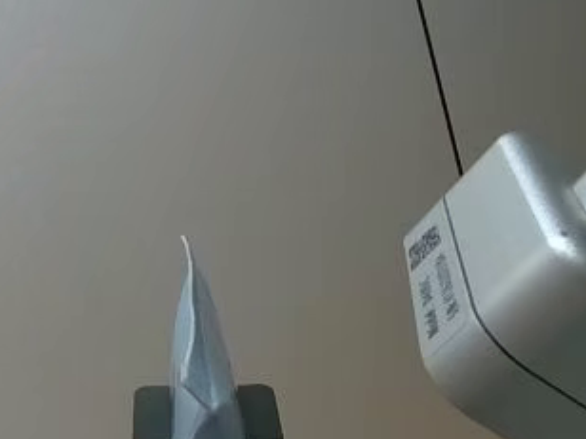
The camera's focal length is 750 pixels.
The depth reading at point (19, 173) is 40 cm.
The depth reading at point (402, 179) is 55 cm.
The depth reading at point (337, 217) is 52 cm.
